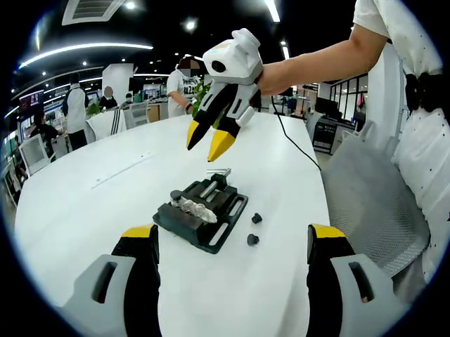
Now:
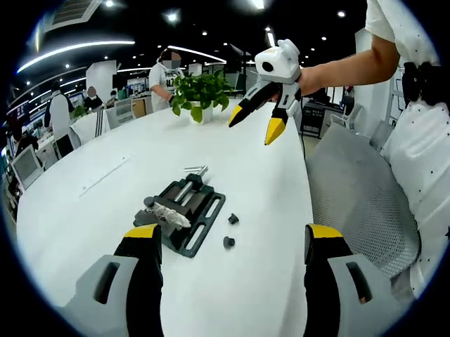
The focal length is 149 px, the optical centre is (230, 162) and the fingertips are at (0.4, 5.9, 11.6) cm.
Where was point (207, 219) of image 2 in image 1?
[230, 217]
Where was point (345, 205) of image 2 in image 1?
[358, 208]
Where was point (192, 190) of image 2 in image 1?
[216, 190]
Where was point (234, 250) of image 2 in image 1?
[258, 247]
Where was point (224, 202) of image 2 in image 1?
[247, 203]
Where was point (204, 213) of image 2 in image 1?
[227, 211]
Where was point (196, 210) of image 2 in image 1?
[220, 208]
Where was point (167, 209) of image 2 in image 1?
[194, 204]
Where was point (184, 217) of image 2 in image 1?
[212, 212]
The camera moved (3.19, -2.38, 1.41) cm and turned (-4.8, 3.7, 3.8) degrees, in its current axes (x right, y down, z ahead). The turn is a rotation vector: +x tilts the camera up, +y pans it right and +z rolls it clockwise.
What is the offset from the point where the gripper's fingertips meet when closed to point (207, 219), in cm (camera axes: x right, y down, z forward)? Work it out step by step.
Same point in image 1: (230, 217)
Lens distortion: too large to triangulate
Depth ≈ 24.9 cm
Right of the camera ≈ -4.2 cm
Down from the camera ≈ 10.2 cm
Offset = (right, down, depth) - fingertips = (-4.2, 10.2, 24.9) - (0.4, 5.9, 11.6) = (-4.6, 4.3, 13.3) cm
If I closed now, would that point be between the fingertips? no
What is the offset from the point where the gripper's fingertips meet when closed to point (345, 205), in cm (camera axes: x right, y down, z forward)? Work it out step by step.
Same point in image 1: (358, 208)
Lens distortion: too large to triangulate
Depth ≈ 21.8 cm
Right of the camera ≈ 22.5 cm
Down from the camera ≈ 8.5 cm
Offset = (right, down, depth) - fingertips = (22.5, 8.5, 21.8) - (0.4, 5.9, 11.6) = (22.1, 2.6, 10.2) cm
If I closed now, would that point be between the fingertips? no
